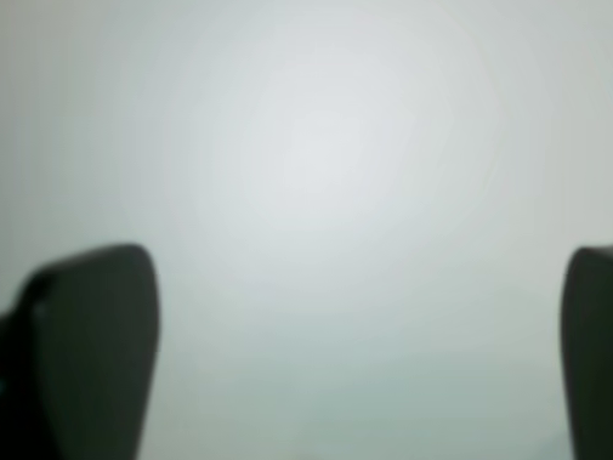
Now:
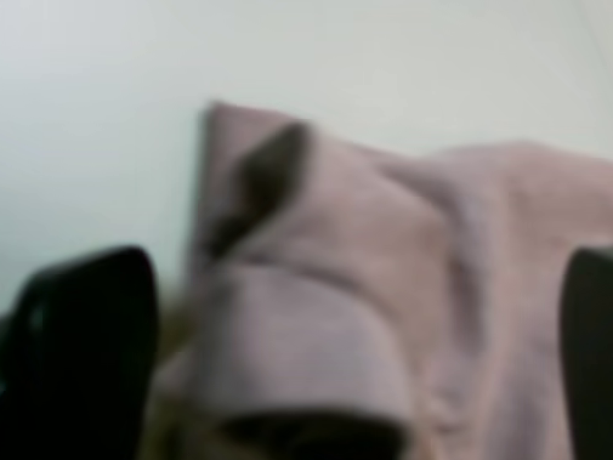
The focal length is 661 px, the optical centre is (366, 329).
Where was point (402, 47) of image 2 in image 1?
out of view
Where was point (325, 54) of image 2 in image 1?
out of view
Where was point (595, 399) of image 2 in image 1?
on the gripper
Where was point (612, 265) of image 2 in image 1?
on the gripper
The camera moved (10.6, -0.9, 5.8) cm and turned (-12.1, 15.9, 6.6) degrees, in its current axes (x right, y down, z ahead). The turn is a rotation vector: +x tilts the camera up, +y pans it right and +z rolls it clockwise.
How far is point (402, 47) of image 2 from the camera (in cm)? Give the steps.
In image 1: out of view, so can't triangulate
Depth ≈ 23.9 cm
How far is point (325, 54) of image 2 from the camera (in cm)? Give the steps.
In image 1: out of view, so can't triangulate
Depth ≈ 22.1 cm
